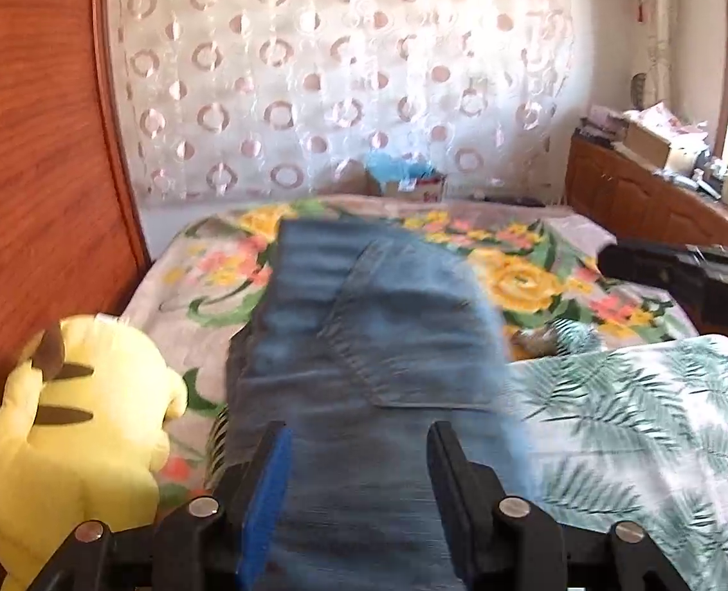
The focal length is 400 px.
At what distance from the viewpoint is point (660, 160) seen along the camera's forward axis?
1.283m

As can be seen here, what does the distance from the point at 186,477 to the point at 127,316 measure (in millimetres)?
437

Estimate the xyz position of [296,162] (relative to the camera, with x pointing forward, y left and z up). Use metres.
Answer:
(1.771, 0.312, 0.625)

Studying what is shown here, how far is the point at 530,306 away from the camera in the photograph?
33.63 inches

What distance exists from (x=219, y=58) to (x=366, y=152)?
2.694 feet

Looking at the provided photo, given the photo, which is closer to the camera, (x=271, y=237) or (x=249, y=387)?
(x=249, y=387)

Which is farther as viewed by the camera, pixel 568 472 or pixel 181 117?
pixel 181 117

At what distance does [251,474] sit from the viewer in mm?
82

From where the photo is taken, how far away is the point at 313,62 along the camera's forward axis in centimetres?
153.2

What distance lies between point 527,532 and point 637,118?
199.2 centimetres

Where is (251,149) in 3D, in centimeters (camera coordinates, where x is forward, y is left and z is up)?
(171.0, 51.6, 68.4)

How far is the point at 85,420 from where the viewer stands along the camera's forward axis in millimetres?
352

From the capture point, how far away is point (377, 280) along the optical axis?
241 mm

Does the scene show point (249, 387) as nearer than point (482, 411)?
No

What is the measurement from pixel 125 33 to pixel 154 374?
178.3cm

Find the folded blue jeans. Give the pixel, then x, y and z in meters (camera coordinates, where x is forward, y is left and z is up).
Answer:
(362, 354), at (0.205, 0.001, -0.031)

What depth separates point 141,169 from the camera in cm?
167.4

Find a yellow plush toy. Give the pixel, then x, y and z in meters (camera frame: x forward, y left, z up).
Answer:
[73,438], at (0.328, 0.318, -0.147)

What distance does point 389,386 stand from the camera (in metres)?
0.187
